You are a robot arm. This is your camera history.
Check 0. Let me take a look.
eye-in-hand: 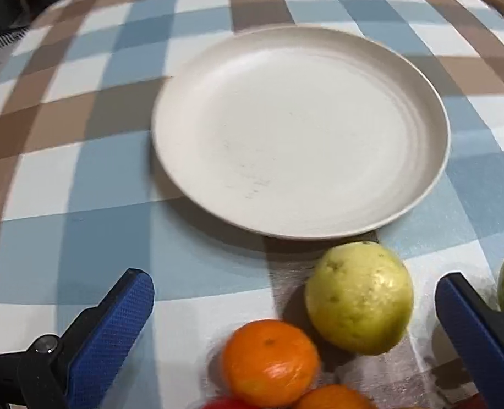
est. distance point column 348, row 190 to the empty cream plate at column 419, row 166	5.1 cm.
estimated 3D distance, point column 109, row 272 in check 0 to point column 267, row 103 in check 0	15.9 cm.
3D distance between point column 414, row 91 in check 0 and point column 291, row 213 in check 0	13.6 cm.
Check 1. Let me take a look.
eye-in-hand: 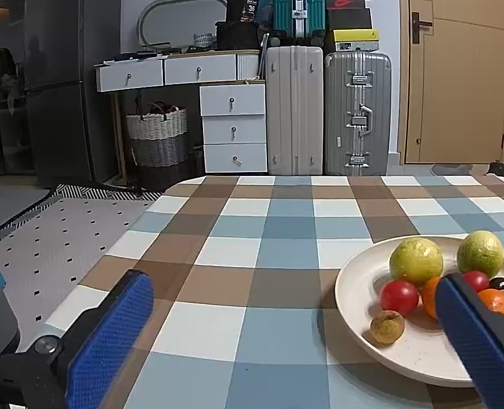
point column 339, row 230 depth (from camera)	41.0 cm.
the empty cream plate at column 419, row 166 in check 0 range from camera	19.7 cm.
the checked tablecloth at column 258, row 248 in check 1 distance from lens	37.9 cm.
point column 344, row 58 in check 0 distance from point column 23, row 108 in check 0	31.0 cm.
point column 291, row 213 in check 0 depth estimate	19.2 cm.
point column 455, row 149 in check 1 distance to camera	211.2 cm.
